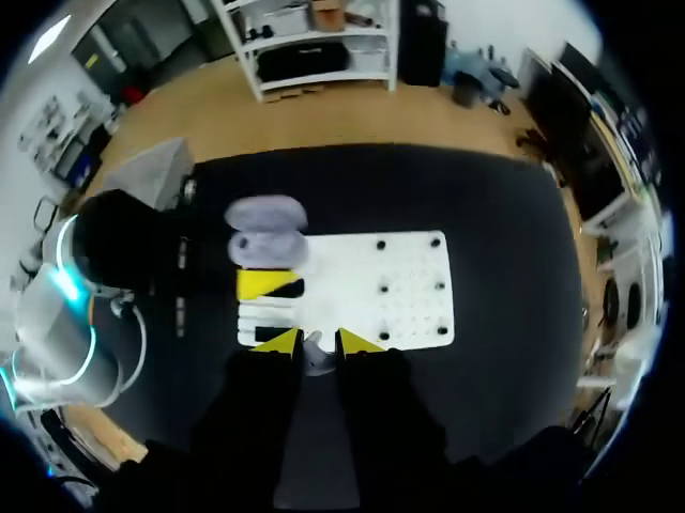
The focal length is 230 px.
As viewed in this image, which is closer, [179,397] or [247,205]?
[247,205]

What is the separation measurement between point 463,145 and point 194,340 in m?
1.702

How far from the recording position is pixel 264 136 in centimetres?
143.0

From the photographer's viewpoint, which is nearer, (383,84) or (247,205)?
(247,205)

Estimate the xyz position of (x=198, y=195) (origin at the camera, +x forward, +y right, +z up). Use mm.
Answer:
(384, -255, 108)

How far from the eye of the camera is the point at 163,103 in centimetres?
201.3

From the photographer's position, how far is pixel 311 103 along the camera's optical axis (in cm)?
149.8

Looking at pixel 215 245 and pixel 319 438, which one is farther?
pixel 215 245

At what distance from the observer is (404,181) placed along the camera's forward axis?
1.119 ft

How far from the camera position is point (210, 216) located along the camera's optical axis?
14.29 inches

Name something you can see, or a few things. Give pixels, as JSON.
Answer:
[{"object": "earbud", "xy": [311, 361]}]

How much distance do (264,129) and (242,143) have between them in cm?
19.4

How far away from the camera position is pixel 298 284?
26.7cm

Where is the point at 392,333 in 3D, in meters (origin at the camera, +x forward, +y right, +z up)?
(0.268, 0.082, -0.108)

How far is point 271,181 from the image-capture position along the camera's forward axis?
37.1 centimetres

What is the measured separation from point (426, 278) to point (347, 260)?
11.1 cm

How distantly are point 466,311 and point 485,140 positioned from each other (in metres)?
1.627

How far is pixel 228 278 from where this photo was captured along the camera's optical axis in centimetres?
32.2
